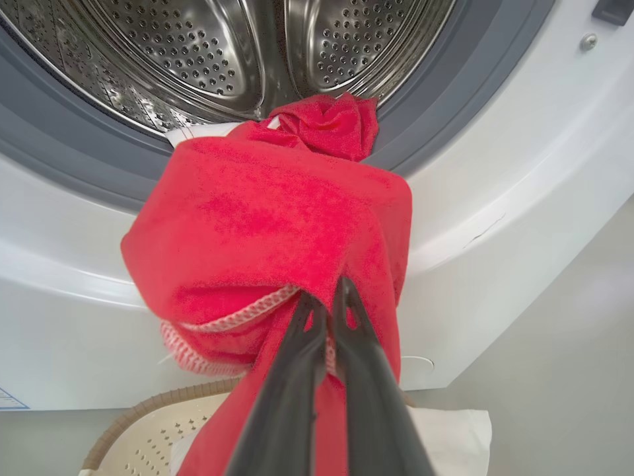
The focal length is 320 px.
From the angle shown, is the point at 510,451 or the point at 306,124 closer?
the point at 306,124

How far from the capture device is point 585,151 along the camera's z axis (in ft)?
0.631

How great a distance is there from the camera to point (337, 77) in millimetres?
499

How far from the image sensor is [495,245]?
23.7cm

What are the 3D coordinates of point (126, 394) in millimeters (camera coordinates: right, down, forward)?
(-194, 159, 329)

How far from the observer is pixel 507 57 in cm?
16.9

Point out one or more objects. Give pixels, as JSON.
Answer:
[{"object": "grey ring", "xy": [18, 132]}, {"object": "drum", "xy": [215, 52]}]

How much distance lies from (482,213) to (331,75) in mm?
366

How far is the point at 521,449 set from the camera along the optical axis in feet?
1.350

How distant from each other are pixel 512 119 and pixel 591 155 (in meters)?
0.060

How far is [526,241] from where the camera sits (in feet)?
0.784

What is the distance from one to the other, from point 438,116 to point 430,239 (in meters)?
0.090

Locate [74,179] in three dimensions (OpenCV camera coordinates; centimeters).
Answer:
(-14.1, -3.4, 19.5)

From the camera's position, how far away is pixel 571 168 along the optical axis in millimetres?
199

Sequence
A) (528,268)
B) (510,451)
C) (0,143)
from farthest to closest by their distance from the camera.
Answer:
(510,451)
(528,268)
(0,143)

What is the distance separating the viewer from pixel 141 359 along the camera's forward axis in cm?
27.9

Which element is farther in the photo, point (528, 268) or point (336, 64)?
point (336, 64)

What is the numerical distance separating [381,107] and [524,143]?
10.0 cm
